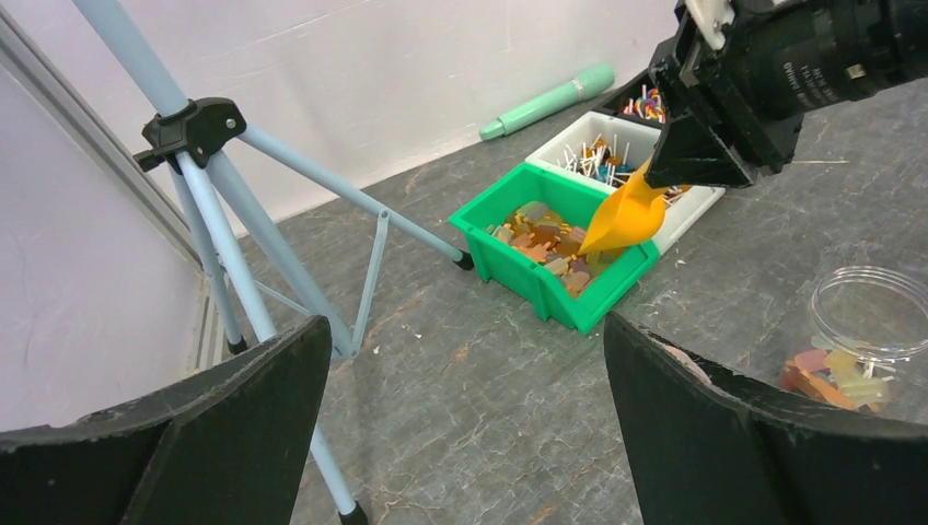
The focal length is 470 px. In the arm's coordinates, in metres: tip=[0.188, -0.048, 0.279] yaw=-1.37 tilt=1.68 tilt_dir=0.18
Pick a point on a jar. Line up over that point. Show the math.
Jar: at (848, 363)
Where the gripper would land: below the image
Gap right in the image ≈ 0.207 m
Gap up in the image ≈ 0.080 m
Image right, in the arm's axes = (cos(yaw), sin(yaw)) = (cos(-1.37), sin(-1.37)) = (0.199, -0.980)
Image up, in the arm's axes = (-sin(yaw), cos(yaw)) = (0.980, 0.199)
Move = gap right · image right + gap up · image up = 0.207 · (0.199, -0.980) + 0.080 · (0.980, 0.199) = (0.120, -0.187) m
Goal = tip + move = (0.188, -0.048) + (0.120, -0.187) = (0.308, -0.235) m
Length of the move = √(0.120² + (-0.187)²) = 0.222 m
Already lined up (within 0.02 m)? 0.222 ≥ 0.02, so no
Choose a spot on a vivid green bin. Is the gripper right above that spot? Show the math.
Vivid green bin: at (526, 185)
Where the gripper would land: below the image
Gap right in the image ≈ 0.016 m
Gap up in the image ≈ 0.360 m
Image right, in the arm's axes = (cos(yaw), sin(yaw)) = (cos(-1.37), sin(-1.37)) = (0.199, -0.980)
Image up, in the arm's axes = (-sin(yaw), cos(yaw)) = (0.980, 0.199)
Move = gap right · image right + gap up · image up = 0.016 · (0.199, -0.980) + 0.360 · (0.980, 0.199) = (0.356, 0.056) m
Goal = tip + move = (0.188, -0.048) + (0.356, 0.056) = (0.544, 0.008) m
Length of the move = √(0.356² + 0.056²) = 0.360 m
Lined up (within 0.02 m)? 0.360 ≥ 0.02, so no
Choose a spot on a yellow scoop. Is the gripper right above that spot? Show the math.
Yellow scoop: at (626, 223)
Where the gripper would land: below the image
Gap right in the image ≈ 0.093 m
Gap up in the image ≈ 0.200 m
Image right, in the arm's axes = (cos(yaw), sin(yaw)) = (cos(-1.37), sin(-1.37)) = (0.199, -0.980)
Image up, in the arm's axes = (-sin(yaw), cos(yaw)) = (0.980, 0.199)
Move = gap right · image right + gap up · image up = 0.093 · (0.199, -0.980) + 0.200 · (0.980, 0.199) = (0.215, -0.051) m
Goal = tip + move = (0.188, -0.048) + (0.215, -0.051) = (0.403, -0.099) m
Length of the move = √(0.215² + (-0.051)²) = 0.221 m
Lined up (within 0.02 m)? 0.221 ≥ 0.02, so no
